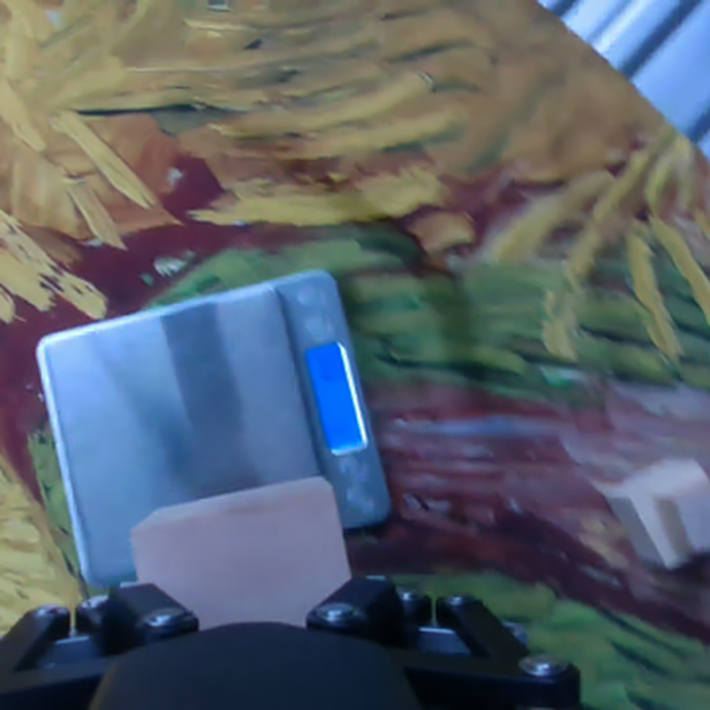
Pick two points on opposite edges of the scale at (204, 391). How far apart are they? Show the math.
Real size ≈ 12.5 cm
Edge pixels: (60, 463), (362, 392)
Size in the image = sqrt((362 - 60)^2 + (463 - 392)^2) = 310 px
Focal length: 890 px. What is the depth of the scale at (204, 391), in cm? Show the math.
Depth = focal length * real size / size in the image = 890 * 12.5 / 310 = 35.9 cm
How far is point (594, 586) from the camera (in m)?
0.357
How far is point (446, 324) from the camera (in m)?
0.370
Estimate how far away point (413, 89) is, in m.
0.380
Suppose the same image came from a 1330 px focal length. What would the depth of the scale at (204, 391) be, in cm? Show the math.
Depth = focal length * real size / size in the image = 1330 * 12.5 / 310 = 53.6 cm
